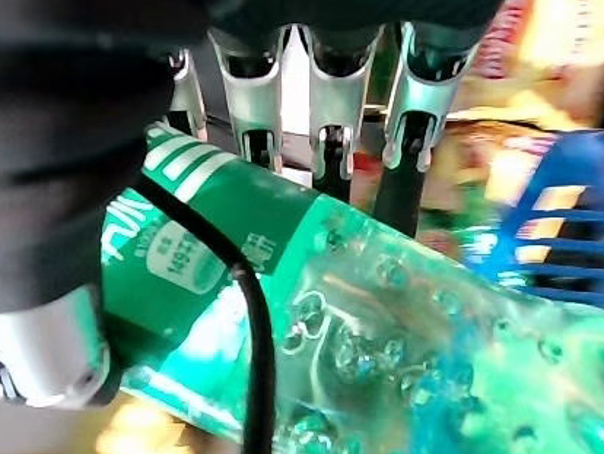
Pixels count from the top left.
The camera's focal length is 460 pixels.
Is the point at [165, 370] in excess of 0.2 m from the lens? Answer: no
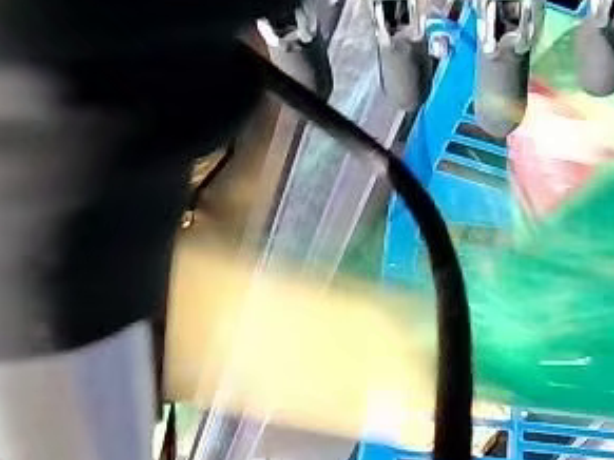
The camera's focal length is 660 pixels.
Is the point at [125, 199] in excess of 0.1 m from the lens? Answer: no
